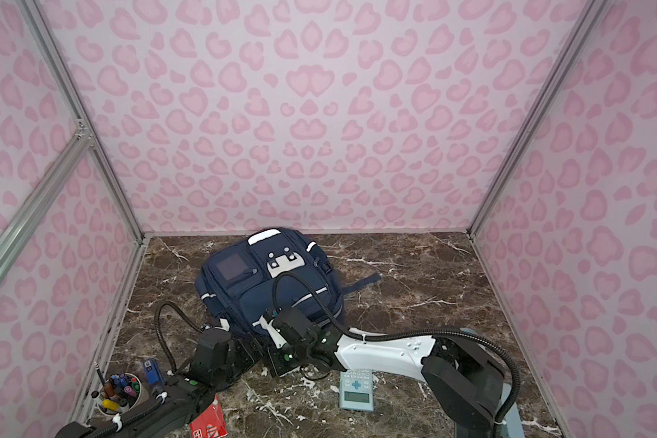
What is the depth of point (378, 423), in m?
0.833
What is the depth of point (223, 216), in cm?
121.8
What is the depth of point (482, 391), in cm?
48.7
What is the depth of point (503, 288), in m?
1.123
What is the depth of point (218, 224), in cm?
124.8
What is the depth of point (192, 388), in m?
0.635
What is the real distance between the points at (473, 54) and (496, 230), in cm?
56.0
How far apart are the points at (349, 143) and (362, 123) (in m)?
0.064
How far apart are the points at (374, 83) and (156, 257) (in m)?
0.840
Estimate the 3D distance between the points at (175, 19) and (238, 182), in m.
0.446
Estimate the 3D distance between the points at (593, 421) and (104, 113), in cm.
141.6
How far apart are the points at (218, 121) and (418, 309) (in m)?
0.779
